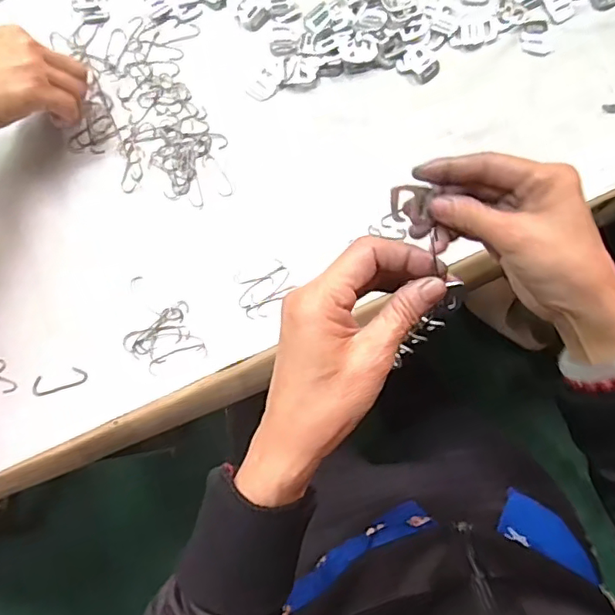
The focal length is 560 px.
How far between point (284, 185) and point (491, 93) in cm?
21.1

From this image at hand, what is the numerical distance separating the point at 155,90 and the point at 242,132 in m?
0.089

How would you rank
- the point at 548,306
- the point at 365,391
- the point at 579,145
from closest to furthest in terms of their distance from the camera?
1. the point at 365,391
2. the point at 548,306
3. the point at 579,145

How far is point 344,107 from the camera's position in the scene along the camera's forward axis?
1.681ft

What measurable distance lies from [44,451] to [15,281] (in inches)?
5.65

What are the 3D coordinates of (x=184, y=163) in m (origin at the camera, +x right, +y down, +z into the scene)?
(-0.109, -0.127, 0.493)

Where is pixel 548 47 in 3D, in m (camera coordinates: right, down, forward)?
(0.231, -0.249, 0.520)

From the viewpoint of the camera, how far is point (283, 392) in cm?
27.2

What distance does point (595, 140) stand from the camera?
0.498 m

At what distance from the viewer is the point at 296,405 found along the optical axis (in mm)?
267

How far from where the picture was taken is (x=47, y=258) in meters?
0.479

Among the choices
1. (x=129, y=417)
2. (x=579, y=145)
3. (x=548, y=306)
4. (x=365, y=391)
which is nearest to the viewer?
(x=365, y=391)

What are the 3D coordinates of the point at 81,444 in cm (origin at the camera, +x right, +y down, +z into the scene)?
(-17.8, 10.8, 44.6)

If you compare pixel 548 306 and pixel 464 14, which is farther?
pixel 464 14

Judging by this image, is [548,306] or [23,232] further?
[23,232]

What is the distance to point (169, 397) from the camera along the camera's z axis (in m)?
0.451

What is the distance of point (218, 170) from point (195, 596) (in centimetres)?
33.9

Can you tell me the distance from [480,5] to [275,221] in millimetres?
293

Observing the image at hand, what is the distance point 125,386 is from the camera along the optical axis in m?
0.454

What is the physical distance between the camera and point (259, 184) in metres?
0.496

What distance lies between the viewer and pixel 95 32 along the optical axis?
524 mm

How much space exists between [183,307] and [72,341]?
3.69 inches

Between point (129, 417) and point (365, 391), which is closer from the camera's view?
point (365, 391)
